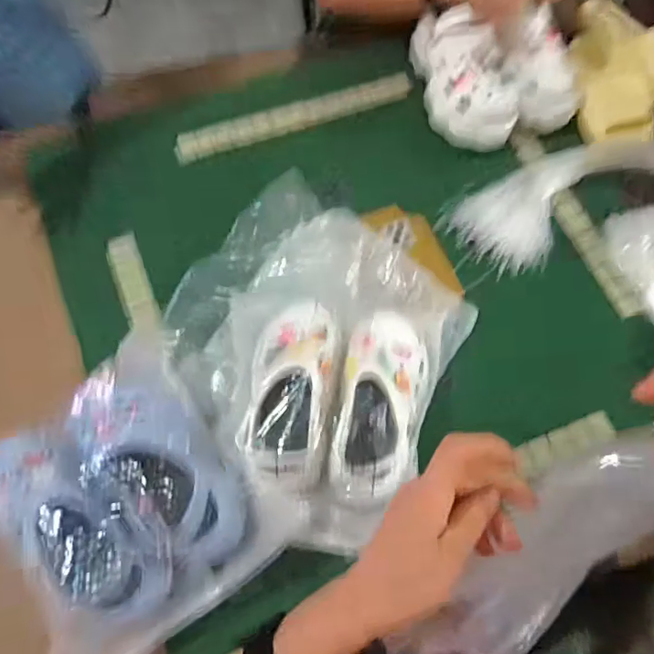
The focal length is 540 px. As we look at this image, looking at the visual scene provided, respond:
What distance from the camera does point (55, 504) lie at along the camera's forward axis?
0.594 meters

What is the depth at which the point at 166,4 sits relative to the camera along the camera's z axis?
7.475 feet

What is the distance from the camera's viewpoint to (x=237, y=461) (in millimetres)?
665

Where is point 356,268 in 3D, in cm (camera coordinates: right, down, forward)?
(4.1, -7.5, 74.2)

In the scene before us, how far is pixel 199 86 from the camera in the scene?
1087 mm

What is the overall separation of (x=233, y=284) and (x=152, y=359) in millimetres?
146

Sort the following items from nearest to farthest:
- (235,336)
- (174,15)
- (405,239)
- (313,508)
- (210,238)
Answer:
(313,508)
(235,336)
(405,239)
(210,238)
(174,15)

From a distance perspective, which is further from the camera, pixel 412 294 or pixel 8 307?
pixel 8 307

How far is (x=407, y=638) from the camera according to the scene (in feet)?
1.298

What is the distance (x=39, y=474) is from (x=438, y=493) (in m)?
0.527

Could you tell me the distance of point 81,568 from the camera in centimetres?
57.2

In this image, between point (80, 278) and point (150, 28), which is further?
point (150, 28)

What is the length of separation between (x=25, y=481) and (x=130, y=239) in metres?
0.382

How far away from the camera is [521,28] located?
91.7 centimetres

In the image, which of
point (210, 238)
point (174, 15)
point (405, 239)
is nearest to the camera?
point (405, 239)

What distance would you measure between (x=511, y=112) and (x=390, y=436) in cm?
60.0

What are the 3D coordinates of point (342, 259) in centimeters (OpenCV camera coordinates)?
(2.3, -8.7, 74.6)

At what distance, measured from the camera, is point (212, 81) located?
1091 mm

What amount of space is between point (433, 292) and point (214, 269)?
307 mm

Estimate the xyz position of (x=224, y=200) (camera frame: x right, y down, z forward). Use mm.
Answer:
(-183, -225, 1065)

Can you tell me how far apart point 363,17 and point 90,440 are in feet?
2.824

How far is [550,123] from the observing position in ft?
3.004

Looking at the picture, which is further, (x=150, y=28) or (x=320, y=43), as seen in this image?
(x=150, y=28)
